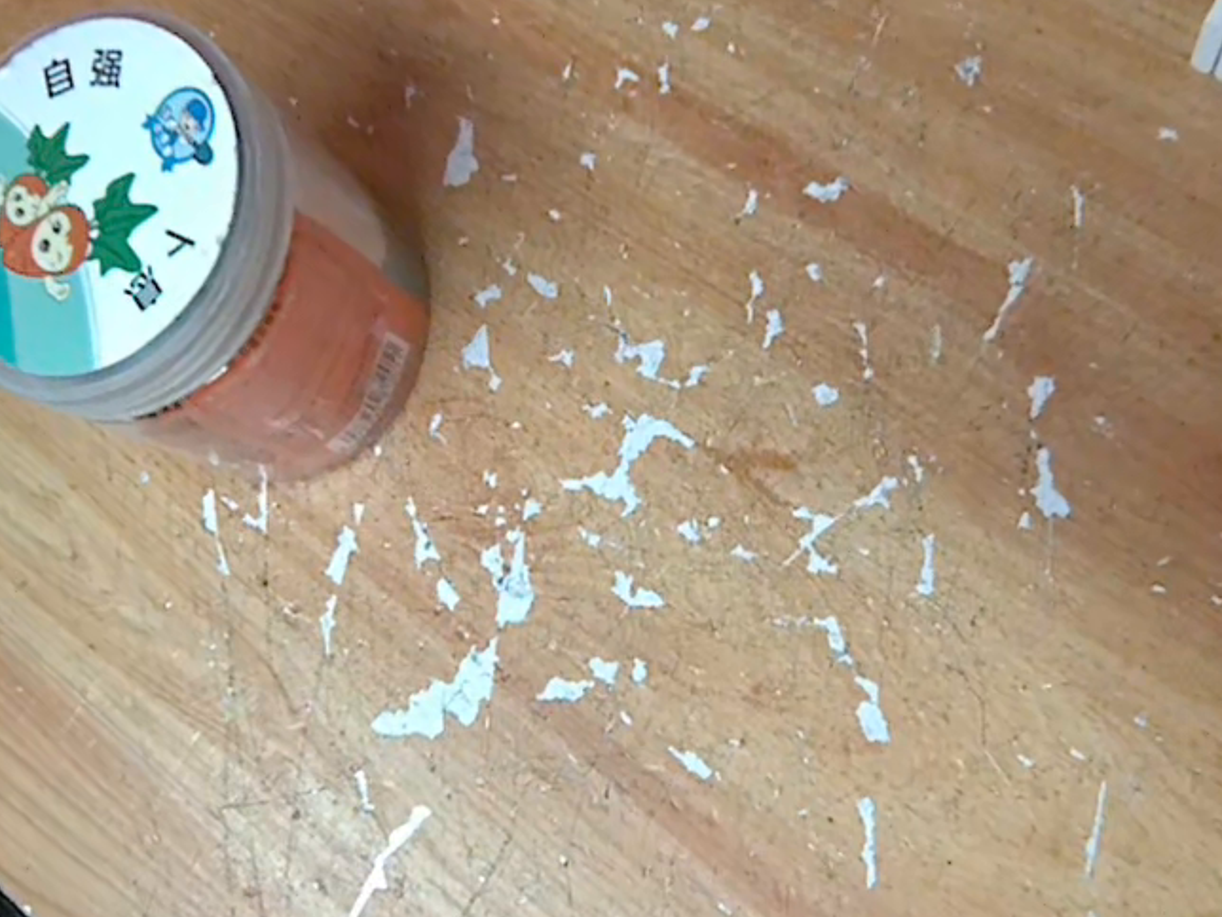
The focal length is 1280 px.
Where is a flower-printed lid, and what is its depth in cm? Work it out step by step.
Position in the image: (95, 147)
Endpoints: (23, 372), (151, 23)
Span in the image = √((151 - 23)² + (372 - 23)²) = 372 px
Physical span ≈ 7.5 cm
Distance = focal length × physical span / span in the image = 1280 × 7.5 / 372 = 25.8 cm
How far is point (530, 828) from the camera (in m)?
0.32
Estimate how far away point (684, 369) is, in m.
0.33
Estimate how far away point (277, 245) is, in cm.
27.3
